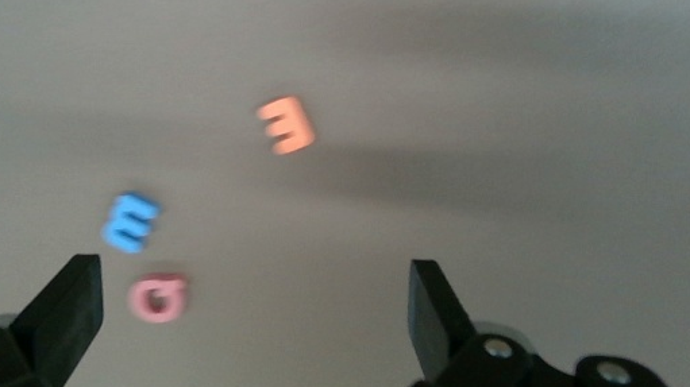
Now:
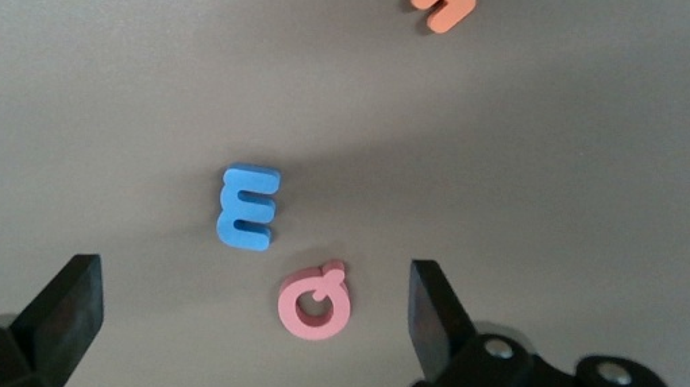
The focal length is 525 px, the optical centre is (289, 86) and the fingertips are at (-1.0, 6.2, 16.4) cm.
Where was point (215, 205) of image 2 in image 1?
[104, 216]
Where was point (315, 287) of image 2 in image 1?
[161, 287]
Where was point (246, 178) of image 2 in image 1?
[133, 204]
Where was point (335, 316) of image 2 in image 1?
[169, 310]
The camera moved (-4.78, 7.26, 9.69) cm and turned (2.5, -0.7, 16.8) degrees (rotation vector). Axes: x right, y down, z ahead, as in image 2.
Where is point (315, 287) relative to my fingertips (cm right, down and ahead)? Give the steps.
In image 1: (161, 287)
Lens distortion: small
Without the rotation = (161, 287) rotated by (-2.5, 0.7, -16.8) degrees = (233, 341)
Shift in x = 233 - 315 = -82 px
Pixels from centre = 233 - 289 = -56 px
Depth = (focal length · move right - pixels from centre · move ahead) / shift = (525 · (-4.78) - (-56) · 9.69) / (-82) = (-2509.5 - (-542.64)) / (-82) = -1966.86 / (-82) = 24.0 cm
Right of the camera = (x - centre x) · depth / focal length = (315 - 289) · 24.0 / 525 = 1.2 cm
Down from the camera = (y - centre y) · depth / focal length = (287 - 86) · 24.0 / 525 = 9.2 cm
From the fingertips = (right, down, depth) - fingertips = (1.2, 9.2, 24.0) - (-1.0, 6.2, 16.4) = (2.2, 3.0, 7.6) cm
Is that point where the fingertips would close? no
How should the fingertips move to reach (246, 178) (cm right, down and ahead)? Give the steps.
In image 1: (133, 204)
Lens distortion: small
Without the rotation = (133, 204) rotated by (-2.5, 0.7, -16.8) degrees = (182, 267)
Shift in y = 267 - 178 = 89 px
Pixels from centre = 267 - 86 = 181 px
Depth = (focal length · move down - pixels from centre · move ahead) / shift = (525 · 7.26 - 181 · 9.69) / 89 = (3811.5 - 1753.89) / 89 = 2057.61 / 89 = 23.1 cm
Right of the camera = (x - centre x) · depth / focal length = (246 - 289) · 23.1 / 525 = -1.9 cm
Down from the camera = (y - centre y) · depth / focal length = (178 - 86) · 23.1 / 525 = 4.0 cm
From the fingertips = (right, down, depth) - fingertips = (-1.9, 4.0, 23.1) - (-1.0, 6.2, 16.4) = (-0.9, -2.2, 6.7) cm
Is that point where the fingertips would close? no
